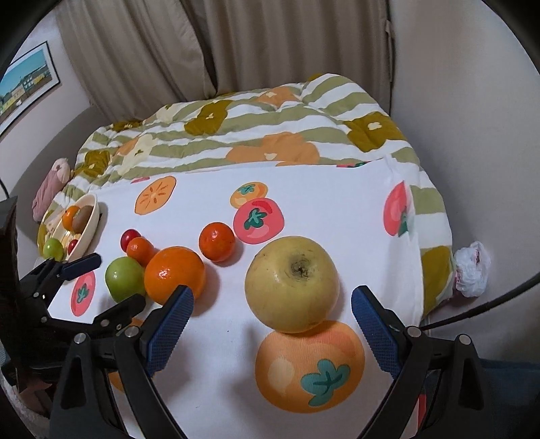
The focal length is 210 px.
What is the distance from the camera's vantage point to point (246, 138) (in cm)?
66.4

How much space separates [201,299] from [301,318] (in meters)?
0.108

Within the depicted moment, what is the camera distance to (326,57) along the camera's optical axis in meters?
0.821

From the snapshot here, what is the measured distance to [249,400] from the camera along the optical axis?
12.7 centimetres

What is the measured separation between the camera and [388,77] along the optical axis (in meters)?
0.774

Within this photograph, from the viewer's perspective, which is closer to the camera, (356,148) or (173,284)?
(173,284)

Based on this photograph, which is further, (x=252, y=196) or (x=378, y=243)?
(x=252, y=196)

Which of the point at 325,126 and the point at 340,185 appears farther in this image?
the point at 325,126

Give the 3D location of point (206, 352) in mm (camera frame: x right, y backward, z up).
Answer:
(-57, -156, -109)

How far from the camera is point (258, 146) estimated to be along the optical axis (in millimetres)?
623

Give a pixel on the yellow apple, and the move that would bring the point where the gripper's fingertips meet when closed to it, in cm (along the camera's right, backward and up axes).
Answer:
(292, 282), offset (1.3, 0.5, 0.5)

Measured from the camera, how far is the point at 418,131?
0.696m

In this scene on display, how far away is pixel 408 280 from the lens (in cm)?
12.0

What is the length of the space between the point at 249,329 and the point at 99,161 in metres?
1.283

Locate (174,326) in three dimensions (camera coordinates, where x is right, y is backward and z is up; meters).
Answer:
(-0.046, -0.084, -0.046)

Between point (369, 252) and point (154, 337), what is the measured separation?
0.186 meters

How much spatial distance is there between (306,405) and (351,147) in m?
0.609

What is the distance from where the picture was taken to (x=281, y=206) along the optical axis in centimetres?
23.6
